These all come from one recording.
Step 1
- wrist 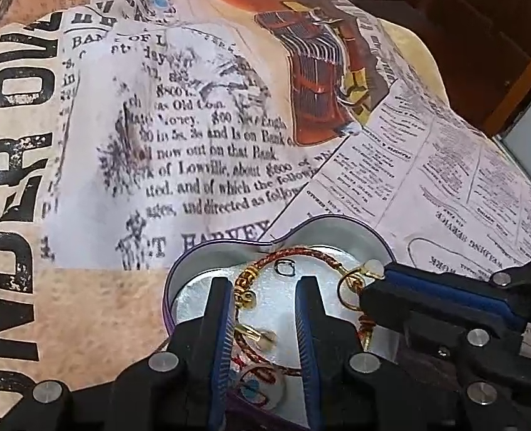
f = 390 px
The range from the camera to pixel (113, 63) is 19.3 cm.
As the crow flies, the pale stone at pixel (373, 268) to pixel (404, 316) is 4.7 cm.
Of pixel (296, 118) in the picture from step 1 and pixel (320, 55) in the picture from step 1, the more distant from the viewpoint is pixel (320, 55) in the picture from step 1.
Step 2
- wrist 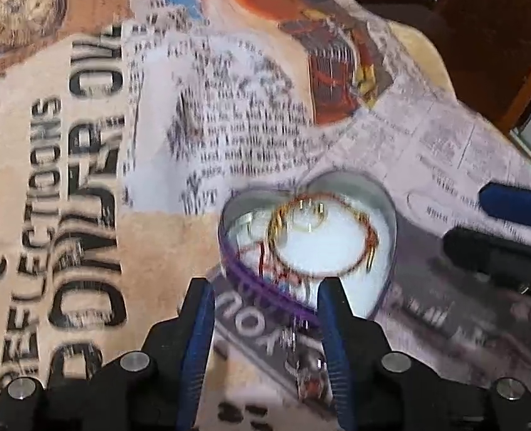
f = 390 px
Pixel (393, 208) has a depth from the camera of 21.3 cm.
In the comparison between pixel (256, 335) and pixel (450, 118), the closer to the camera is pixel (256, 335).
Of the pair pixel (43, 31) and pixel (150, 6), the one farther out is pixel (150, 6).
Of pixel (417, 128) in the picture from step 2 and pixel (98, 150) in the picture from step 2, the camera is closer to pixel (98, 150) in the picture from step 2.
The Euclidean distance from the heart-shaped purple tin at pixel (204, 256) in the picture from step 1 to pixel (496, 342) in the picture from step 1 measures 11.4 cm.
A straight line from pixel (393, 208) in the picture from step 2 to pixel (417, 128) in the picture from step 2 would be 12.2 cm long.
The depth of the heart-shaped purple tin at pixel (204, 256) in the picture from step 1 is 15.8 cm.
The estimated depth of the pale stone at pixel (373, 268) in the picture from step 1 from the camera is 16.8 cm.
